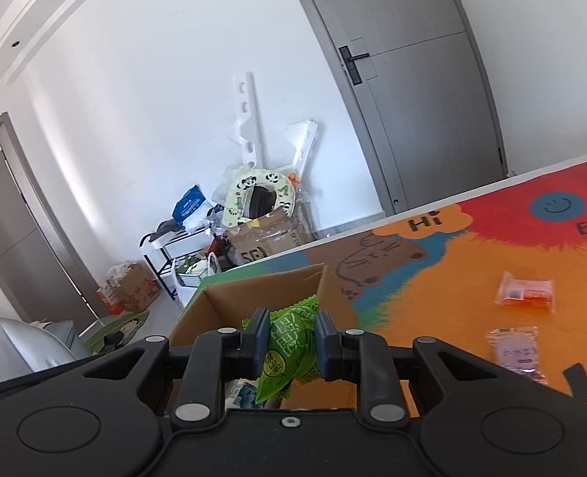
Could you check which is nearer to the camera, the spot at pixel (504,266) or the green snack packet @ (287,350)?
the green snack packet @ (287,350)

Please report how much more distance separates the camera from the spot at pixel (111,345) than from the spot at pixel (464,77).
~44 cm

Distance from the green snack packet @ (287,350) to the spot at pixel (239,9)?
~200 cm

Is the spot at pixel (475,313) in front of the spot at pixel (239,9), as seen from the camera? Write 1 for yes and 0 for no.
1

